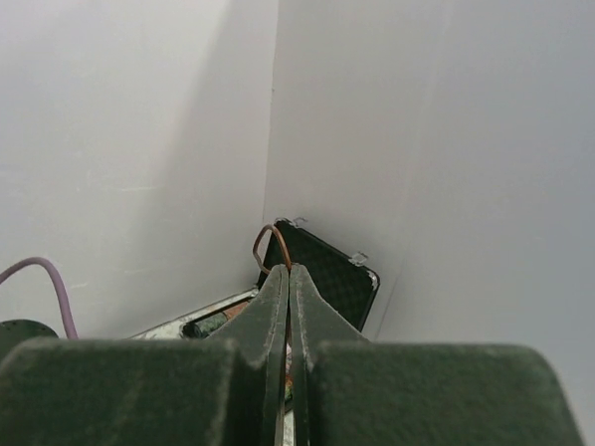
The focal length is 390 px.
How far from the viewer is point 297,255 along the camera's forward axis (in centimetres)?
89.7

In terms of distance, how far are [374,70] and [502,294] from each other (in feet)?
1.466

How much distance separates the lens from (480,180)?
0.623m

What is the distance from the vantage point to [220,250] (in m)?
0.997

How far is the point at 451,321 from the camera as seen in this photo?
2.348ft

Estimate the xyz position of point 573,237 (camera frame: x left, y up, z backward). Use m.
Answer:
(-0.387, -0.020, -0.546)

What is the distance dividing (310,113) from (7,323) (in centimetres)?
67.4

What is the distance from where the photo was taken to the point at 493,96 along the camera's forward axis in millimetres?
581

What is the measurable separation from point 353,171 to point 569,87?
386 mm

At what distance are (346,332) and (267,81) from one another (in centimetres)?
87.5

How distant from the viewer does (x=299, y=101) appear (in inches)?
33.83

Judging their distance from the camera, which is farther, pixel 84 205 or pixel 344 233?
pixel 344 233

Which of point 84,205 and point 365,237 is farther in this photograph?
point 365,237

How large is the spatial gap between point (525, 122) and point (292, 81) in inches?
19.16

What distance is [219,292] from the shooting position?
1056 millimetres

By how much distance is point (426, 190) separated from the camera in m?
0.694

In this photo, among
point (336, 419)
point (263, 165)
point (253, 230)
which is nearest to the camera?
point (336, 419)

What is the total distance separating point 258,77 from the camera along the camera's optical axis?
0.863 m

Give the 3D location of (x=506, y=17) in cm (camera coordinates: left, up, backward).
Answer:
(-29.3, 28.8, -54.4)

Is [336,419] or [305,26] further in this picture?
[305,26]

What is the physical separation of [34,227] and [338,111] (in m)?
0.604

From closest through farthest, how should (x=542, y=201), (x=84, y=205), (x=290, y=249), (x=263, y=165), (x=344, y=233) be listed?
(x=542, y=201) < (x=84, y=205) < (x=344, y=233) < (x=290, y=249) < (x=263, y=165)

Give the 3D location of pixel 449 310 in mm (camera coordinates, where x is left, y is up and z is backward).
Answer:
(-277, -159, -714)
